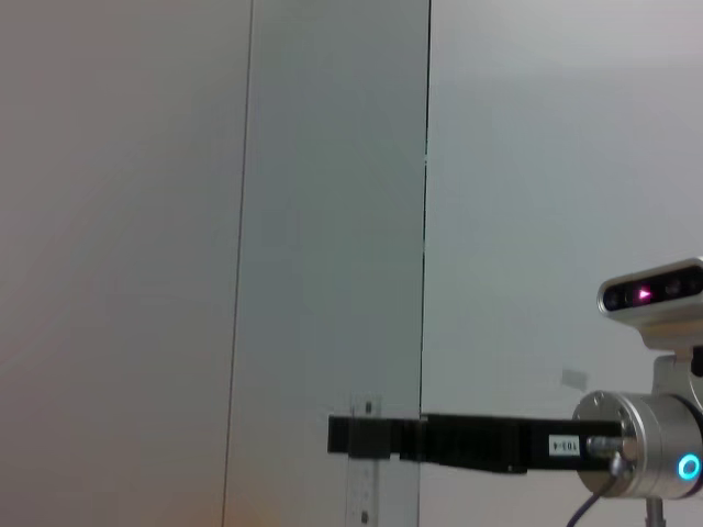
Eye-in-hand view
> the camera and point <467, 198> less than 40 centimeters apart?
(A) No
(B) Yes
A
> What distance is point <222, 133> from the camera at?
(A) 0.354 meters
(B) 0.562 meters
B
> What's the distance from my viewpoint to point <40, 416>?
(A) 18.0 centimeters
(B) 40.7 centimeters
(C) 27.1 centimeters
B
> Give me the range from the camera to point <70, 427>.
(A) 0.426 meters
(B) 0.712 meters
A
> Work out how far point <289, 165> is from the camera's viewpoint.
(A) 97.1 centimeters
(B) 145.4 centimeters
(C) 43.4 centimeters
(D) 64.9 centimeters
D
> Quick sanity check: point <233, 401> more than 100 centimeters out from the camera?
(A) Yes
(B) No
B
